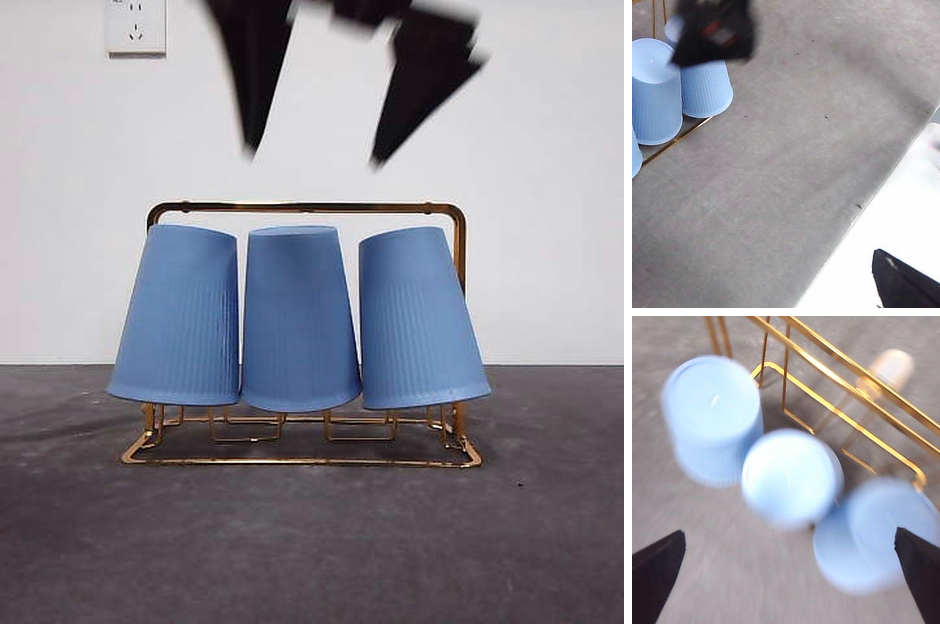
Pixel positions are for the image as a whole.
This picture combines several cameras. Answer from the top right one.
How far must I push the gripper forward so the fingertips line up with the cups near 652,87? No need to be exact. It's 0.27m.
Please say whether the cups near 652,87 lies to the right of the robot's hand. nope
